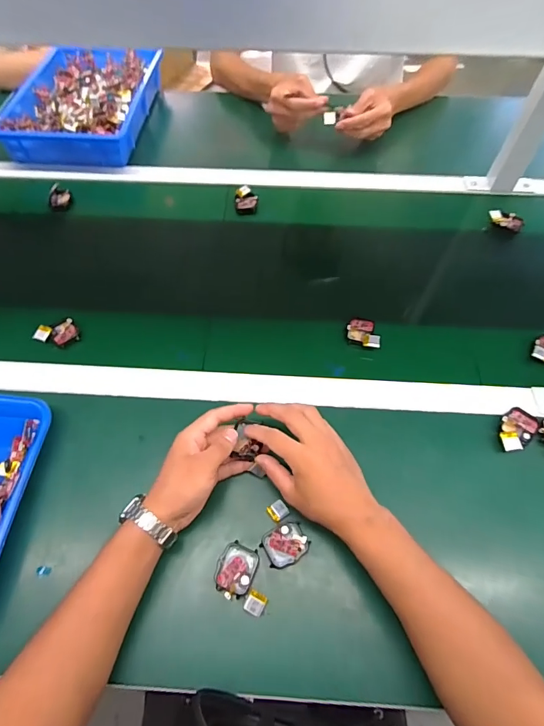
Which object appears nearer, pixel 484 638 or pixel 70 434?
pixel 484 638

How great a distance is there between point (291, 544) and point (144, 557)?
14.9cm

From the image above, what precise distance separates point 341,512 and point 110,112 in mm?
775

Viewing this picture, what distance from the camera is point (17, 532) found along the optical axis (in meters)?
0.41

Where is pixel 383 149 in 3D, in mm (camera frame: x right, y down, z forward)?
(228, -437, 858)

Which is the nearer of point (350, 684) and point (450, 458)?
point (350, 684)

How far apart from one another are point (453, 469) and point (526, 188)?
0.55 metres

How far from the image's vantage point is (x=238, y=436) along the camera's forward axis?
44.4 cm

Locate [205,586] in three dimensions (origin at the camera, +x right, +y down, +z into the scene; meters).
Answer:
(-0.069, 0.230, 0.407)

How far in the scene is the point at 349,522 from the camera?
0.38 meters

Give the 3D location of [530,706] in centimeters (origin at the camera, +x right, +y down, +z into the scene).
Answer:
(18.6, 24.9, 29.4)

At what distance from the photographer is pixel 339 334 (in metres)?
0.61

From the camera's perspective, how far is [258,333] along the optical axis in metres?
0.60

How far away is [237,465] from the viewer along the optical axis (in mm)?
457

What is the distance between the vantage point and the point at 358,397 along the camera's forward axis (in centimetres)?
52.4

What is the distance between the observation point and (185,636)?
38.5cm

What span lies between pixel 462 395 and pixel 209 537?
0.36 metres

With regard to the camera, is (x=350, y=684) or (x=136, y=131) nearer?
(x=350, y=684)

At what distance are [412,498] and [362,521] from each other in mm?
138

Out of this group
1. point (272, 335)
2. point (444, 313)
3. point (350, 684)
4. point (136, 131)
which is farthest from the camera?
point (444, 313)

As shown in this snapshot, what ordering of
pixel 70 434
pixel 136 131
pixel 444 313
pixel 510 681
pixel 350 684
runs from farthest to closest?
pixel 444 313 > pixel 136 131 > pixel 70 434 > pixel 350 684 > pixel 510 681

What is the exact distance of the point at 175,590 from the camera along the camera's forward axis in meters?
0.40

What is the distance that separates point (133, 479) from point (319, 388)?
0.26 meters
